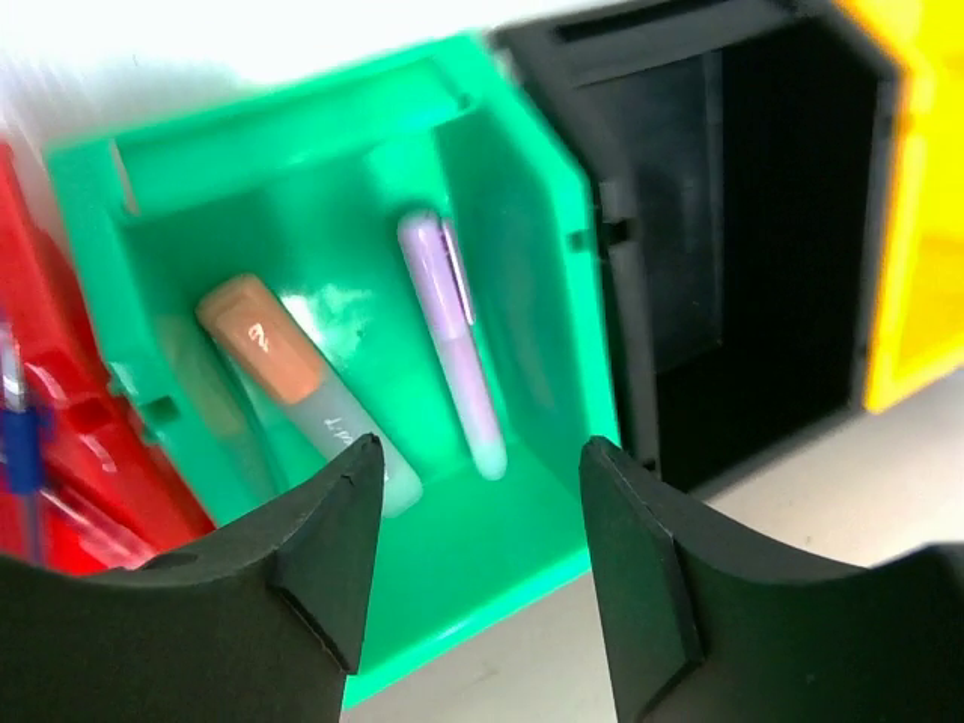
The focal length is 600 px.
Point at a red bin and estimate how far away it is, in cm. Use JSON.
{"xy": [61, 377], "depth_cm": 12.4}
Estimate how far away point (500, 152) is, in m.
0.169
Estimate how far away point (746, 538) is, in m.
0.086
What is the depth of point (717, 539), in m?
0.085
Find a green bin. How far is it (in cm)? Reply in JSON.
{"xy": [303, 121], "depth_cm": 15.8}
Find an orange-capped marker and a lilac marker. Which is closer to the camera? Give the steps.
Orange-capped marker: at (286, 384), depth ≈ 20.8 cm
Lilac marker: at (452, 339), depth ≈ 23.4 cm
Comparison: 20.8 < 23.4
Answer: orange-capped marker
